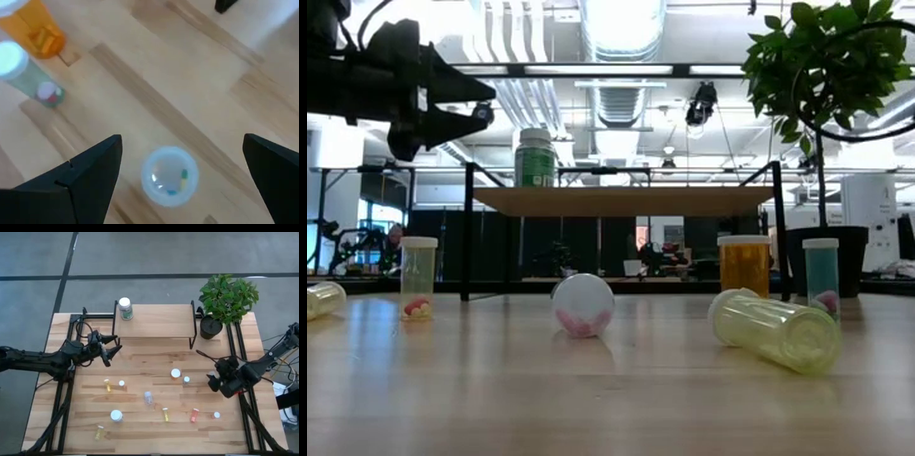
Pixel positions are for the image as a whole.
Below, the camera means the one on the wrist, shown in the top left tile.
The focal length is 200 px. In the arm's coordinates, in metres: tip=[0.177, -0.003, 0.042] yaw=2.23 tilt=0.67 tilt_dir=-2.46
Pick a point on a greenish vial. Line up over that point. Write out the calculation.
Greenish vial: at (24, 74)
Where the gripper would land: (181, 154)
Gap right in the picture ≈ -0.113 m
Gap up in the picture ≈ 0.050 m
Picture right, in the arm's axes = (cos(yaw), sin(yaw)) = (cos(2.23), sin(2.23)) = (-0.612, 0.790)
Picture up, in the arm's axes = (-sin(yaw), cos(yaw)) = (-0.790, -0.612)
Move = gap right × picture right + gap up × picture up = -0.113 × (-0.612, 0.790) + 0.050 × (-0.790, -0.612) = (0.030, -0.120) m
Target = tip + move = (0.177, -0.003) + (0.030, -0.120) = (0.207, -0.123) m
Distance to move = √(0.030² + (-0.120)²) = 0.124 m
Lined up before moving (within 0.02 m)? 0.124 ≥ 0.02, so no
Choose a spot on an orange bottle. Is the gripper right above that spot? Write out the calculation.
Orange bottle: at (29, 28)
Where the gripper would land: (181, 154)
Gap right in the picture ≈ -0.131 m
Gap up in the picture ≈ 0.102 m
Picture right, in the arm's axes = (cos(yaw), sin(yaw)) = (cos(2.23), sin(2.23)) = (-0.612, 0.790)
Picture up, in the arm's axes = (-sin(yaw), cos(yaw)) = (-0.790, -0.612)
Move = gap right × picture right + gap up × picture up = -0.131 × (-0.612, 0.790) + 0.102 × (-0.790, -0.612) = (0.000, -0.166) m
Target = tip + move = (0.177, -0.003) + (0.000, -0.166) = (0.177, -0.169) m
Distance to move = √(0.000² + (-0.166)²) = 0.166 m
Lined up (within 0.02 m)? 0.166 ≥ 0.02, so no
